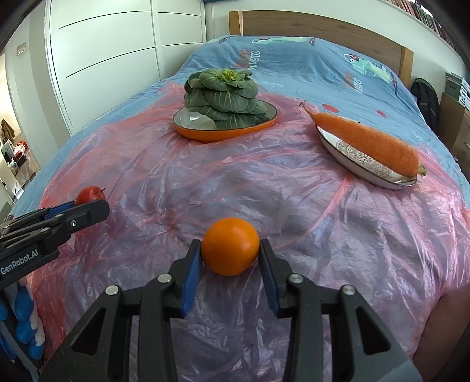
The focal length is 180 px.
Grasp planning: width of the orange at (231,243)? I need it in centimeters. Just about 3.8 centimeters.
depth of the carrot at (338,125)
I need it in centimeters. Approximately 20.5 centimeters.
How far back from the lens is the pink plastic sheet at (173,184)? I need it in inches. It's 6.8 inches away.
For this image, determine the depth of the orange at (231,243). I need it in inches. Maybe 4.0 inches.
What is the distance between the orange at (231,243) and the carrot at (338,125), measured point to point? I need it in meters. About 0.222 meters.
